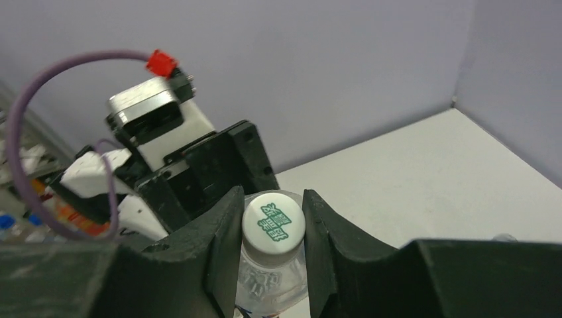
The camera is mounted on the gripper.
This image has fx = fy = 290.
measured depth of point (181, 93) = 20 centimeters
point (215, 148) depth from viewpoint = 23 centimeters
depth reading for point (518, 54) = 64 centimeters
